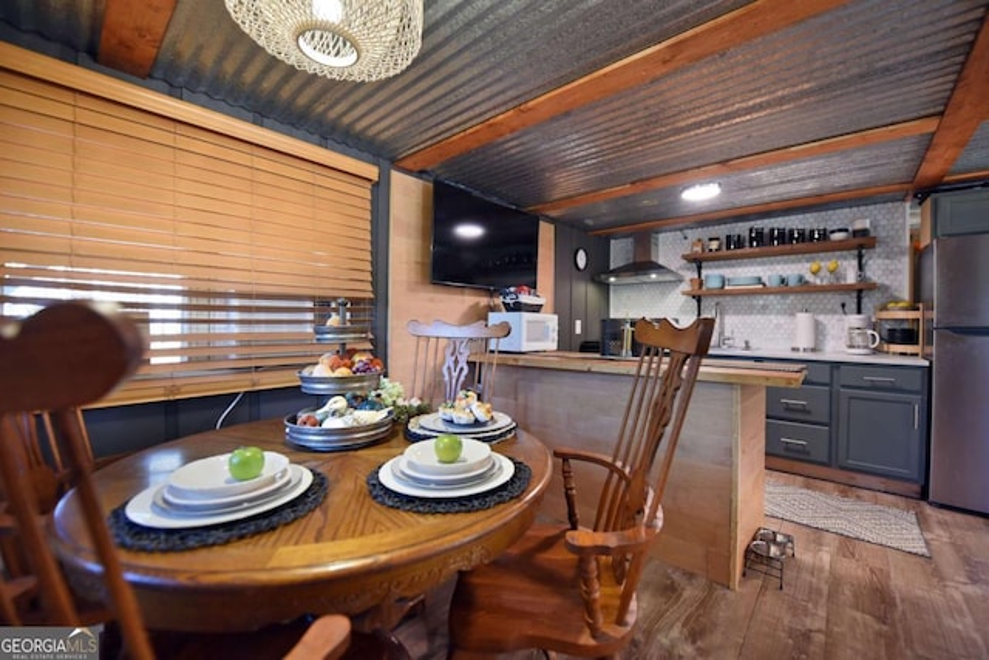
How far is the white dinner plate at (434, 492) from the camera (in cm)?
92.2
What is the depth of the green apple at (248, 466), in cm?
85.0
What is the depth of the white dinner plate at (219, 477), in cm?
85.5
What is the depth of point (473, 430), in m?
1.386
